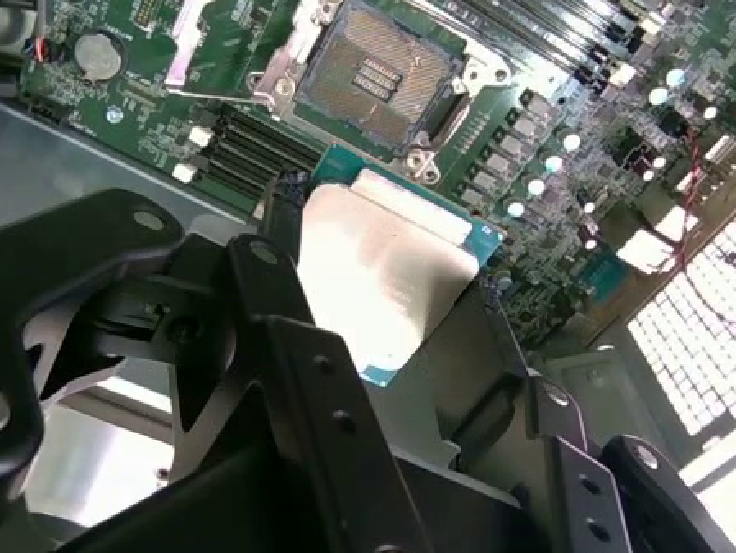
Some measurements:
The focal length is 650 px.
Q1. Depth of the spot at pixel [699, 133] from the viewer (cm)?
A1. 30.9 centimeters

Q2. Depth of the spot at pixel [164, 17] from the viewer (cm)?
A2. 27.8 centimeters

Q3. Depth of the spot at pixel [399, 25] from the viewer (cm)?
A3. 28.1 centimeters

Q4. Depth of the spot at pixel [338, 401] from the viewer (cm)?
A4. 8.1 centimeters

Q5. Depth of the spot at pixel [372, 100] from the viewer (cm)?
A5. 29.8 centimeters

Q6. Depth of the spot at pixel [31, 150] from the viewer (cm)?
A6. 27.8 centimeters

